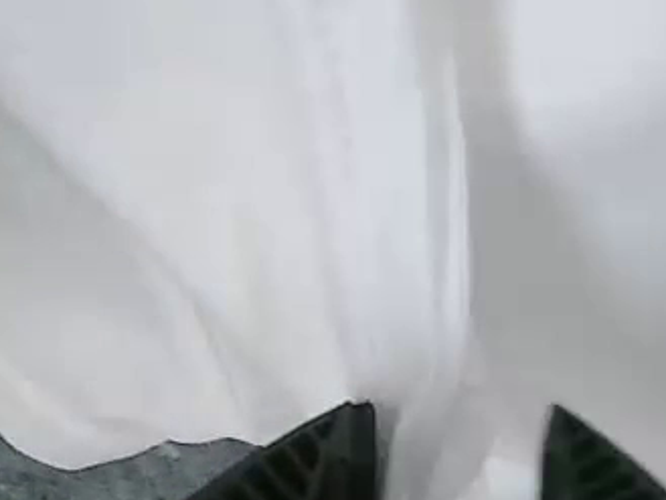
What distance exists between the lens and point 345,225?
0.140 meters

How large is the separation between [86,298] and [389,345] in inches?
2.09

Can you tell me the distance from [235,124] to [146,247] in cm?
2.8

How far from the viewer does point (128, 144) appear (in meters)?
0.142

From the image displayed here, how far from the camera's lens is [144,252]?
15.1 cm

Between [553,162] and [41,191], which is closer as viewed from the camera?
[553,162]

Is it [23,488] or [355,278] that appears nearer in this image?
[355,278]

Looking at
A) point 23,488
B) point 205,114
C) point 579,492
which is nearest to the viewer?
point 579,492

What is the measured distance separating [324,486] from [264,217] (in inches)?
1.80

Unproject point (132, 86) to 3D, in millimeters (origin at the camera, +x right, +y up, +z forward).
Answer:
(-28, 23, 137)

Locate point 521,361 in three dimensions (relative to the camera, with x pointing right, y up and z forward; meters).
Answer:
(0.030, -0.018, 0.144)

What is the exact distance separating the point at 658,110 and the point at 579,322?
0.036 meters

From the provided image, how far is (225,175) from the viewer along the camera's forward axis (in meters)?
0.141

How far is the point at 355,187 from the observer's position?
0.446ft

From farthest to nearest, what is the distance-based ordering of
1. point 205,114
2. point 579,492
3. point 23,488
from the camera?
point 23,488 > point 205,114 > point 579,492

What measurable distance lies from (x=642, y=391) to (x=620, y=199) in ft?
0.115

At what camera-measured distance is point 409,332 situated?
0.475 ft

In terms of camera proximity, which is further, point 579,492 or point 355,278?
point 355,278

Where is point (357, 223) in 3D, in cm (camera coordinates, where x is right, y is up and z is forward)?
(0.4, 0.4, 13.9)

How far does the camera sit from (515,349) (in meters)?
0.144

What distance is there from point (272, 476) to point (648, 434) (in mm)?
68

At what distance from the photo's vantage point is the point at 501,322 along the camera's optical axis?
0.141 m

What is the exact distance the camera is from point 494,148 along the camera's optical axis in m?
0.127
